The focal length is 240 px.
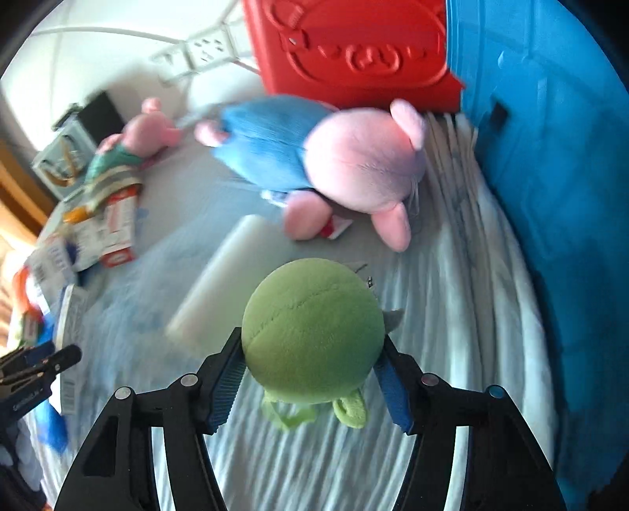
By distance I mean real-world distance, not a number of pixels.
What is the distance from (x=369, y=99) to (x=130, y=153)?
14.02 inches

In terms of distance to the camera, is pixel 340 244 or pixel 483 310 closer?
pixel 483 310

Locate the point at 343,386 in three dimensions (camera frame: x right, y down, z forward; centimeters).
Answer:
(1.4, 5.0, 9.3)

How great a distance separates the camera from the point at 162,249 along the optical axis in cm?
22.6

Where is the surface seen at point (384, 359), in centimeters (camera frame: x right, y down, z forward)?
(3.1, 3.9, 9.4)

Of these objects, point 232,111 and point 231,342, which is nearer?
point 231,342

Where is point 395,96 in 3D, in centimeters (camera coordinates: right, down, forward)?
(11.0, -22.2, 24.1)

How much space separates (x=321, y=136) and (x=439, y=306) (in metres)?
0.143

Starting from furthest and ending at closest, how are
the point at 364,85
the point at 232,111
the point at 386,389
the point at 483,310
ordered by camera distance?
the point at 364,85, the point at 232,111, the point at 483,310, the point at 386,389

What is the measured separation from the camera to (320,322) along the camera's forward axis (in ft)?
0.294

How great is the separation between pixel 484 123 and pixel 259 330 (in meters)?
0.207

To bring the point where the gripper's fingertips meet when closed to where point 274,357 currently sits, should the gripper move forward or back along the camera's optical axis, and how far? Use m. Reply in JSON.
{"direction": "back", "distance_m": 0.038}

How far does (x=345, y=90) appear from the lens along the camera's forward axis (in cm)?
24.3

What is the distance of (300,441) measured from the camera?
129mm

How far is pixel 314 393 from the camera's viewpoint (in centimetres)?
9.2

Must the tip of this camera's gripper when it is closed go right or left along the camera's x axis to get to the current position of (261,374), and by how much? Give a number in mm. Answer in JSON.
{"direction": "left", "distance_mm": 22}

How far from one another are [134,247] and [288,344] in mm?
259

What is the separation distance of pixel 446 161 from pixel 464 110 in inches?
2.86

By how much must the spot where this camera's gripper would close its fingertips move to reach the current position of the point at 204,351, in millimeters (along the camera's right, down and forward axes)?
(-67, 16, 6)

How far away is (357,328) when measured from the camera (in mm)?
92

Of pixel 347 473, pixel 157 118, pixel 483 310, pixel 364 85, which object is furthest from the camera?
pixel 157 118

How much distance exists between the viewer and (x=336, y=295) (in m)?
0.092

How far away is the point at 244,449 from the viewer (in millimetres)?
129

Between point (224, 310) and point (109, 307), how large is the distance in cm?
18.3

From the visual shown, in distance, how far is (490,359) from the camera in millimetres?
120

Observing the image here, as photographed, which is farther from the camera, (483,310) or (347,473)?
(483,310)

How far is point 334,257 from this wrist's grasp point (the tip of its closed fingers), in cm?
7.6
